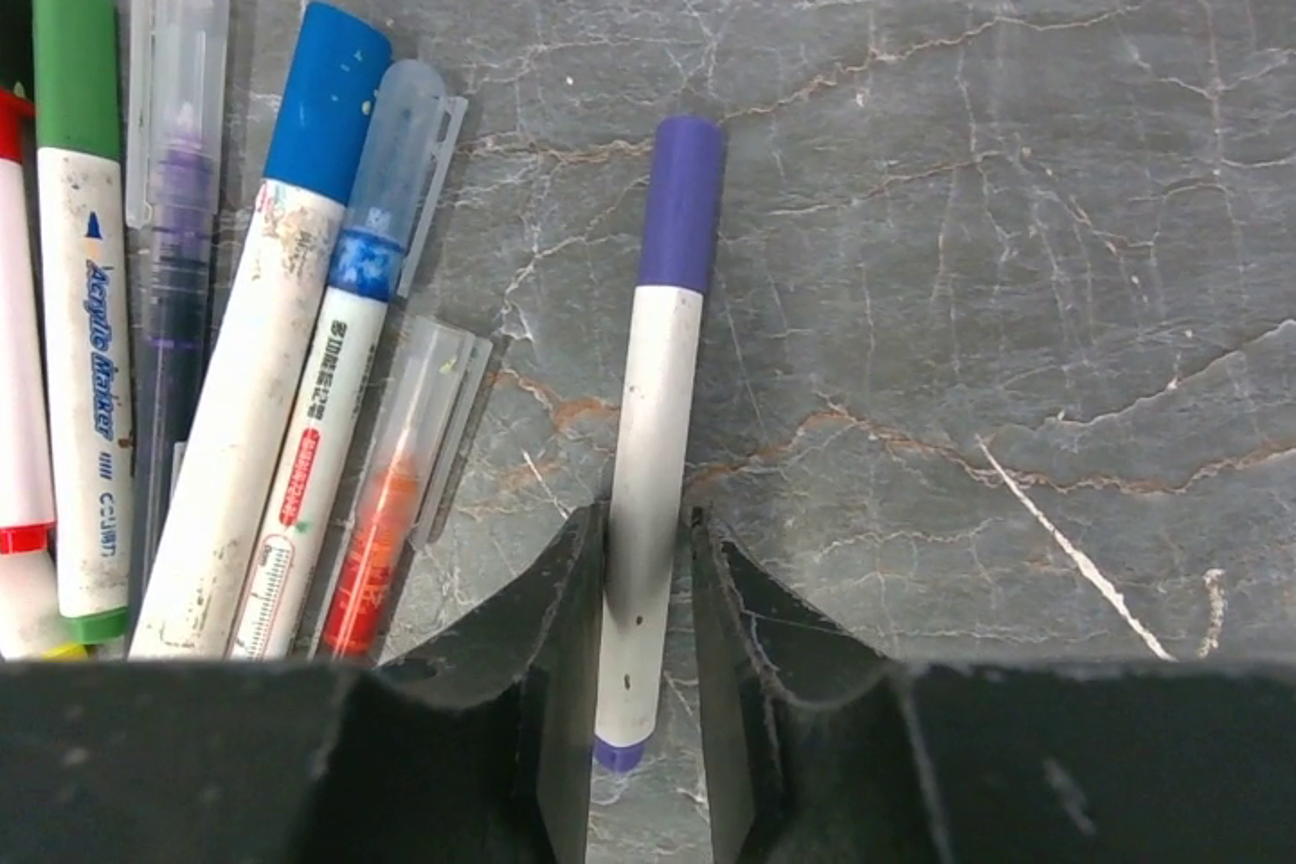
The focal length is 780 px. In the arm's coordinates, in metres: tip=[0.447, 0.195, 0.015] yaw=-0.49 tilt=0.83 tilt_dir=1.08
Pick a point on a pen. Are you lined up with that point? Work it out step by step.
Pen: at (339, 62)
Where the gripper would land if it went straight down: (648, 522)
Error right in the image ≈ -0.054 m
Error up in the image ≈ 0.081 m
Image right, in the arm's axes = (cos(yaw), sin(yaw)) = (cos(-0.49), sin(-0.49)) = (0.882, -0.471)
Image up, in the arm's axes = (-sin(yaw), cos(yaw)) = (0.471, 0.882)
Move = error right · image right + error up · image up = -0.054 · (0.882, -0.471) + 0.081 · (0.471, 0.882) = (-0.009, 0.097) m
Target = tip + move = (0.447, 0.195) + (-0.009, 0.097) = (0.438, 0.292) m
Length of the move = √((-0.009)² + 0.097²) = 0.097 m
Lined up (within 0.02 m)? 0.097 ≥ 0.02, so no
